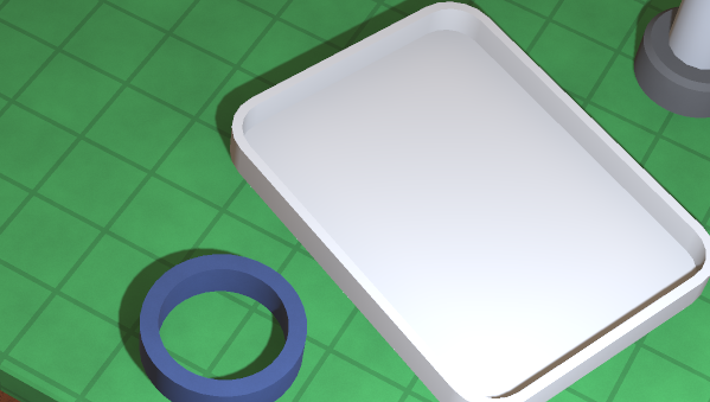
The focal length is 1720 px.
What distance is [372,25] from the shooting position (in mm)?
1183

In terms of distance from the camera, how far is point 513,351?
3.398 feet

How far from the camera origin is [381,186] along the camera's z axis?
109.8 cm

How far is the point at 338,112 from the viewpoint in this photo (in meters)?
1.130

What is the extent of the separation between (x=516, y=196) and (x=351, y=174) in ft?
0.350

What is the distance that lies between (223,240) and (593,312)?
0.232 m

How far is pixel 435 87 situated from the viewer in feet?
3.780

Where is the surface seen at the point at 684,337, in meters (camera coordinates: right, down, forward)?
(0.202, 0.084, 1.060)

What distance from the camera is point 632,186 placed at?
111.1cm

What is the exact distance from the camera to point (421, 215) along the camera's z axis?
1088 millimetres

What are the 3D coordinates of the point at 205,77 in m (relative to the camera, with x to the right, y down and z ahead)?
(-0.099, -0.082, 1.139)

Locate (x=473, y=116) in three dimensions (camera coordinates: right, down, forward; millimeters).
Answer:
(78, -56, 1141)

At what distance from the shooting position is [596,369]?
1039 mm

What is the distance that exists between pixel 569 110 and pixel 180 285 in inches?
11.38

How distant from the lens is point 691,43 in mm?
1132

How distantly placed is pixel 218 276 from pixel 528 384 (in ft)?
0.640
